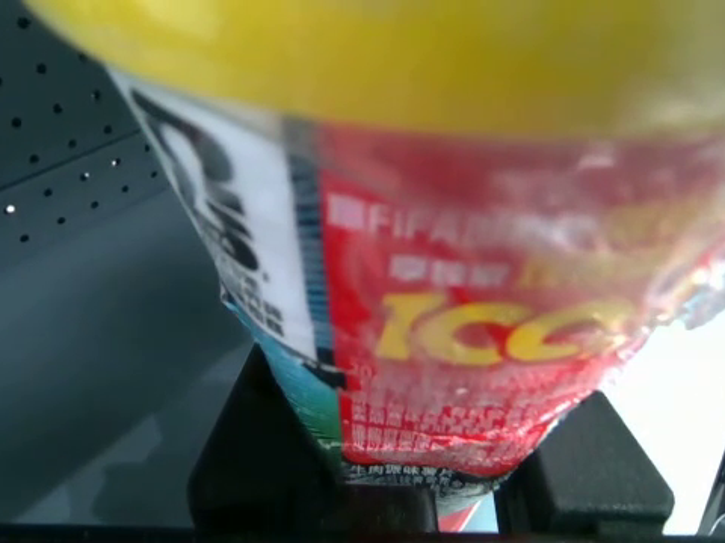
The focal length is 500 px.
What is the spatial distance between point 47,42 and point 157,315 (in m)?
0.17

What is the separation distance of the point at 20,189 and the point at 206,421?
18.2 cm

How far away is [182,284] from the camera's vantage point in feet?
1.09

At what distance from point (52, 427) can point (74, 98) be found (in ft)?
0.63

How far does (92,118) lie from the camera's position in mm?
315

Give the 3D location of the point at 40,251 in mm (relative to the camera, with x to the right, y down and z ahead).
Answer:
(-212, -13, 323)

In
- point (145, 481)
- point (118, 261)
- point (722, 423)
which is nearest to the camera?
point (145, 481)

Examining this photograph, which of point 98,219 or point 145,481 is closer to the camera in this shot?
point 145,481

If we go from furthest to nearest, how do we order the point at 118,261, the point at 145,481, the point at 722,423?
the point at 722,423 → the point at 118,261 → the point at 145,481

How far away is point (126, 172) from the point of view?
13.82 inches

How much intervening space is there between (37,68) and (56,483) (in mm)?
228

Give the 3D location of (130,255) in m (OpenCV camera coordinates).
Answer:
(-0.159, -0.011, 0.338)

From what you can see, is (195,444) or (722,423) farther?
(722,423)

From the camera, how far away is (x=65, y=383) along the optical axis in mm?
273

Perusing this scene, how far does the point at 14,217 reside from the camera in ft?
0.99

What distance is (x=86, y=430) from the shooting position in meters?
0.26

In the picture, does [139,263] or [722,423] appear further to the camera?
[722,423]

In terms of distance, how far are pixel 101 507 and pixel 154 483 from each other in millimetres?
25

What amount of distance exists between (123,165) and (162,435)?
192 mm

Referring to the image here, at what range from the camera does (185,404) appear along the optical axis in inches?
10.96

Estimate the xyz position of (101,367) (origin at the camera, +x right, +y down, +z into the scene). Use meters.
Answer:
(-0.150, 0.055, 0.283)

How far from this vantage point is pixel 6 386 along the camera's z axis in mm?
265

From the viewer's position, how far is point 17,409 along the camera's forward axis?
25.9 centimetres
